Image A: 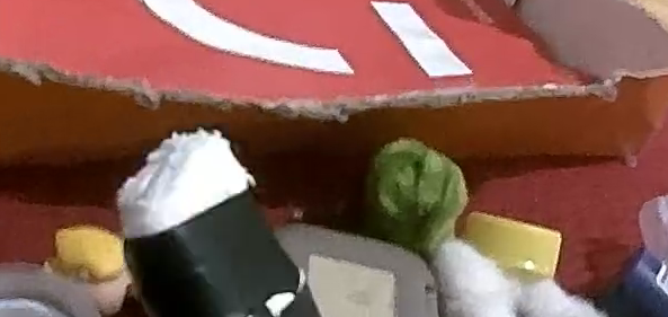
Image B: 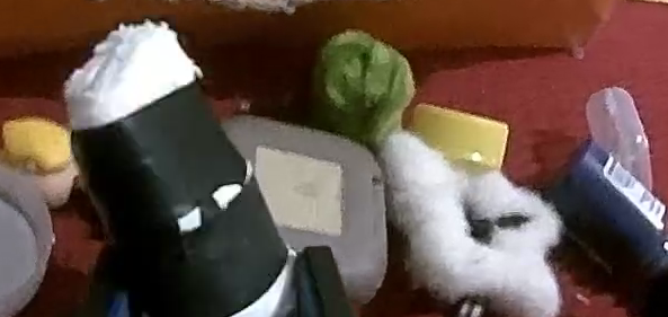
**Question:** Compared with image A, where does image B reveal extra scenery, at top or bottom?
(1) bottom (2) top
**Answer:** 1

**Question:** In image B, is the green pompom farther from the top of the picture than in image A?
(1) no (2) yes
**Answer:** 1

